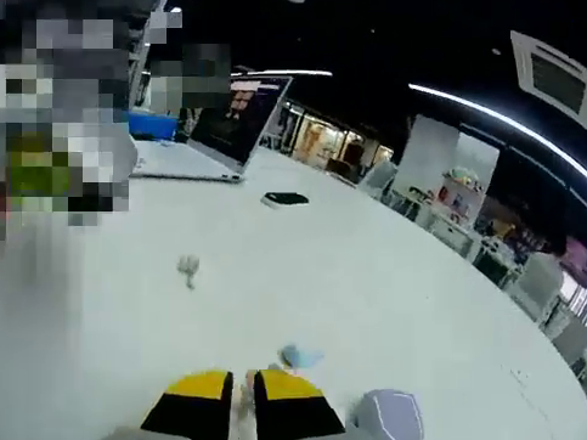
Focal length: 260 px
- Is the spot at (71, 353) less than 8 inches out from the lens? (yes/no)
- yes
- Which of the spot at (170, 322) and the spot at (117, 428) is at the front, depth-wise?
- the spot at (117, 428)
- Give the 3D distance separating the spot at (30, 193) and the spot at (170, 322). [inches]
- 5.0 inches
